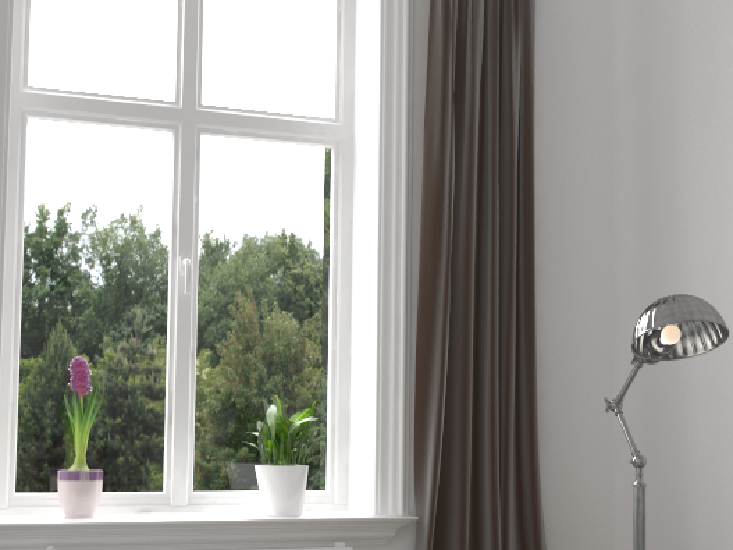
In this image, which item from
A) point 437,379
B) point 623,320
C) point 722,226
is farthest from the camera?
point 623,320

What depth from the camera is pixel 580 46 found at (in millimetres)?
4215

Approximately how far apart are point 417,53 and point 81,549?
72.8 inches

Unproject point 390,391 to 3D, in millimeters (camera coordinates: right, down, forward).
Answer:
(75, 369, 3878)

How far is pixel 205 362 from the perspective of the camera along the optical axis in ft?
13.3

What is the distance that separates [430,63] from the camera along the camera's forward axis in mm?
3933

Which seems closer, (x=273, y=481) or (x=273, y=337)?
(x=273, y=481)

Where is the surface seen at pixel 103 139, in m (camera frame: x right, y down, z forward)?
(-0.84, -0.43, 4.05)

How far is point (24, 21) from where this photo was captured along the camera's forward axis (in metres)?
3.99

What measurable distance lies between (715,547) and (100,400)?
1.87 metres

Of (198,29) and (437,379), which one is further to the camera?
(198,29)

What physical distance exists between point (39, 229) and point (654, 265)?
1940mm

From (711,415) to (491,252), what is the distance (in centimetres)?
85

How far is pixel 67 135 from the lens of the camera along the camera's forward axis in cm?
402

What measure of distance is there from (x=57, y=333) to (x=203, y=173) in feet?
2.30

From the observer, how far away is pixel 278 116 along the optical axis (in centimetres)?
421

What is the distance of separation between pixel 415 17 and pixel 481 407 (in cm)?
128

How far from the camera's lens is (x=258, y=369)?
4.11m

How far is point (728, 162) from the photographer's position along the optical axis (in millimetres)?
3535

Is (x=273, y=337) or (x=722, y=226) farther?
(x=273, y=337)

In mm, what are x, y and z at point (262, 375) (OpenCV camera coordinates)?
(-344, 333, 4105)

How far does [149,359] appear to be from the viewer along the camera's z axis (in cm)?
400

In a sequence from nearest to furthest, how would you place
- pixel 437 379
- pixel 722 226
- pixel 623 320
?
1. pixel 722 226
2. pixel 437 379
3. pixel 623 320
